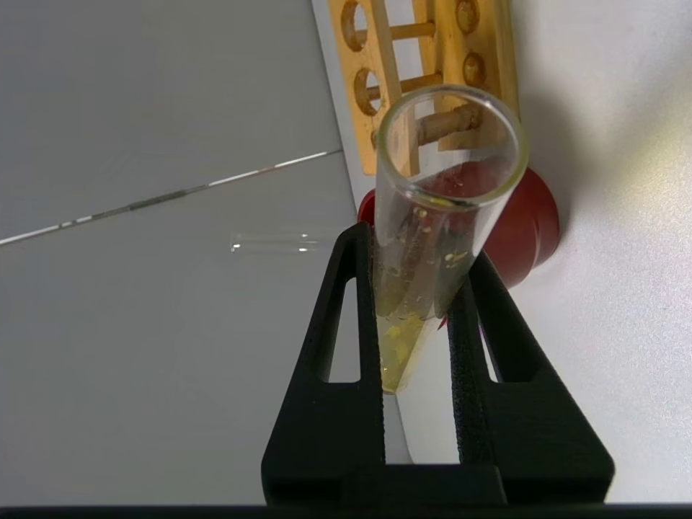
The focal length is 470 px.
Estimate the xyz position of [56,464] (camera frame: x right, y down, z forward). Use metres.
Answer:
(-0.244, 0.173, 0.402)

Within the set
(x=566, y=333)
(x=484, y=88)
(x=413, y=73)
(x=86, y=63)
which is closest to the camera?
(x=484, y=88)

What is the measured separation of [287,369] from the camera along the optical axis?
0.478 metres

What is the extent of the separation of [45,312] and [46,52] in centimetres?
19.6

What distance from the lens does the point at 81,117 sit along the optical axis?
36.0 centimetres

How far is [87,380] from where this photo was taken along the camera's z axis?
40.0cm

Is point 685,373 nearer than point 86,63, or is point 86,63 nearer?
point 685,373

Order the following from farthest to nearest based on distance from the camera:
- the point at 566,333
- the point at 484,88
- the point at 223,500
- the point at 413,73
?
the point at 223,500 > the point at 413,73 > the point at 566,333 > the point at 484,88

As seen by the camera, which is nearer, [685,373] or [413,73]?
[685,373]

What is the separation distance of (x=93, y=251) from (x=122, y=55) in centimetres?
15.5

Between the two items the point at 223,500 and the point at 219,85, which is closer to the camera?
the point at 219,85

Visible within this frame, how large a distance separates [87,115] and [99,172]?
4.3 cm

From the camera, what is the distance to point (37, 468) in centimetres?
39.6

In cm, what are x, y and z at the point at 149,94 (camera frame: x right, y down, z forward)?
(-15.6, -13.1, 37.4)

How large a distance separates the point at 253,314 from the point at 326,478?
392 mm

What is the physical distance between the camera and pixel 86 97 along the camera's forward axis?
0.358 m

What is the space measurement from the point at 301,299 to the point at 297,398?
389 mm

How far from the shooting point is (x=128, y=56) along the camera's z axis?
363mm

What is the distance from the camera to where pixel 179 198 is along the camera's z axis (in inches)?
15.69

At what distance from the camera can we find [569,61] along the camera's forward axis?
0.221 meters

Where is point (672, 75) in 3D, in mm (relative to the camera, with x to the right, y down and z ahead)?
(136, -77, 185)

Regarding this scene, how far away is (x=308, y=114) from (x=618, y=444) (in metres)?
0.354

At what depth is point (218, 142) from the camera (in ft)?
1.317
